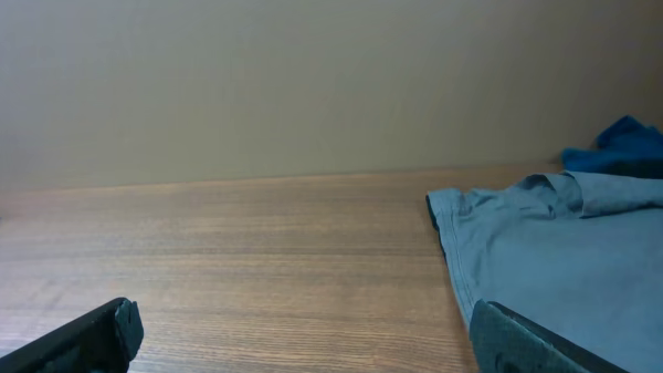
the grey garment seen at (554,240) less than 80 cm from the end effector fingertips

Yep.

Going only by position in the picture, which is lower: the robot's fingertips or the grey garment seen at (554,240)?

The robot's fingertips.

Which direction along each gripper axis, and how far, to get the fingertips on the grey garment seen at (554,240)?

Right: 26.3 cm, down: 14.1 cm and forward: 25.1 cm.

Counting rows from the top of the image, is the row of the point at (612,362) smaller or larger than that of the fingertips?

Larger.

